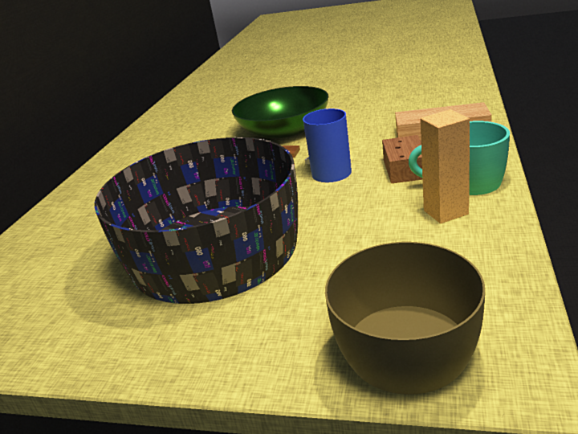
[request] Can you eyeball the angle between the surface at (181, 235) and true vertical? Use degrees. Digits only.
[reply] 1
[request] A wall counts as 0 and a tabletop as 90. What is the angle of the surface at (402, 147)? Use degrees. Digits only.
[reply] 88
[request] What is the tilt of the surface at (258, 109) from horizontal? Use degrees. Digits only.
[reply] 52
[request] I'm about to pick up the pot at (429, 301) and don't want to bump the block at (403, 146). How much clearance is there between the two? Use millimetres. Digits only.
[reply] 236
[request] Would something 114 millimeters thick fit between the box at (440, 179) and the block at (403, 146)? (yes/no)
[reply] no
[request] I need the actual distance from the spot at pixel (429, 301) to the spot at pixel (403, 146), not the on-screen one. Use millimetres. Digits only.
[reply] 291
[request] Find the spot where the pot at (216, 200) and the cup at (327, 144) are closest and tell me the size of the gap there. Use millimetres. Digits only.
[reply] 79
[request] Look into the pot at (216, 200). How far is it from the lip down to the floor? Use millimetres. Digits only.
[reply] 91
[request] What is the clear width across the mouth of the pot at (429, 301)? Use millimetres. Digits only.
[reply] 118
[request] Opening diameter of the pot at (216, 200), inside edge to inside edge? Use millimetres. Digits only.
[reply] 210
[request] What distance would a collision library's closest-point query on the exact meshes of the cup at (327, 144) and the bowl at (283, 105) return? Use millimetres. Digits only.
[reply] 93
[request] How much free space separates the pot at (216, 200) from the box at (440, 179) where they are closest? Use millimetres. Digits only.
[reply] 139
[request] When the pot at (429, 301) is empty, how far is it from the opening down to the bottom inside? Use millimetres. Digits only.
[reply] 63
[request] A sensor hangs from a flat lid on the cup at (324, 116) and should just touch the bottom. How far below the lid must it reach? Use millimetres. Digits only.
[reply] 79
